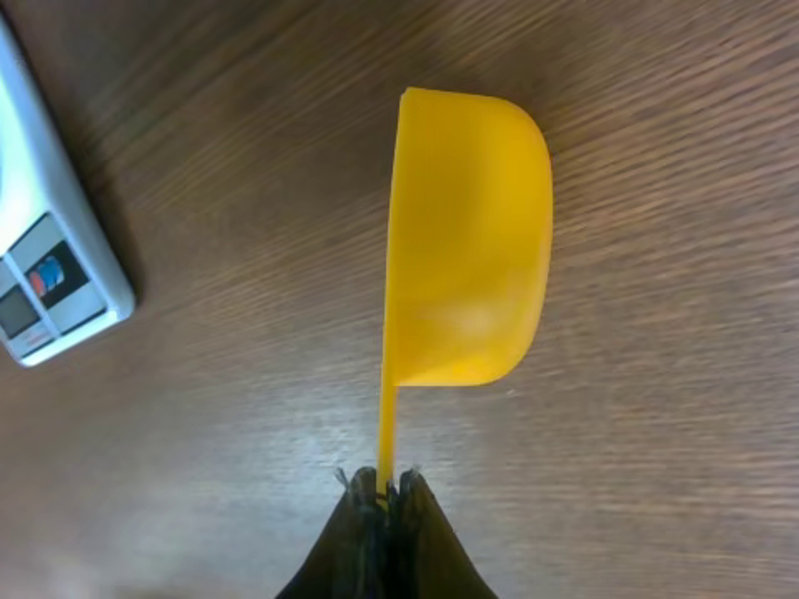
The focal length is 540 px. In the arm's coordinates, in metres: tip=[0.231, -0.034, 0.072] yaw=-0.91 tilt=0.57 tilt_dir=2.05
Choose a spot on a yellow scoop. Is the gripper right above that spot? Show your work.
Yellow scoop: at (471, 168)
Spot straight below the gripper: (544, 338)
Error right in the picture ≈ -0.006 m
Error up in the picture ≈ 0.053 m
Picture right, in the arm's axes = (cos(yaw), sin(yaw)) = (cos(-0.91), sin(-0.91)) = (0.614, -0.790)
Picture up, in the arm's axes = (-sin(yaw), cos(yaw)) = (0.790, 0.614)
Move = error right * picture right + error up * picture up = -0.006 * (0.614, -0.790) + 0.053 * (0.790, 0.614) = (0.038, 0.037) m
Target = tip + move = (0.231, -0.034) + (0.038, 0.037) = (0.269, 0.003) m
Length of the move = sqrt(0.038^2 + 0.037^2) = 0.053 m
Lined up (within 0.02 m)? 0.053 >= 0.02, so no
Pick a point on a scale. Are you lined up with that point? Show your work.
Scale: at (17, 225)
Spot straight below the gripper: (544, 338)
Error right in the picture ≈ -0.278 m
Error up in the picture ≈ 0.008 m
Picture right, in the arm's axes = (cos(yaw), sin(yaw)) = (cos(-0.91), sin(-0.91)) = (0.614, -0.790)
Picture up, in the arm's axes = (-sin(yaw), cos(yaw)) = (0.790, 0.614)
Move = error right * picture right + error up * picture up = -0.278 * (0.614, -0.790) + 0.008 * (0.790, 0.614) = (-0.164, 0.225) m
Target = tip + move = (0.231, -0.034) + (-0.164, 0.225) = (0.067, 0.191) m
Length of the move = sqrt((-0.164)^2 + 0.225^2) = 0.278 m
Lined up (within 0.02 m)? 0.278 >= 0.02, so no
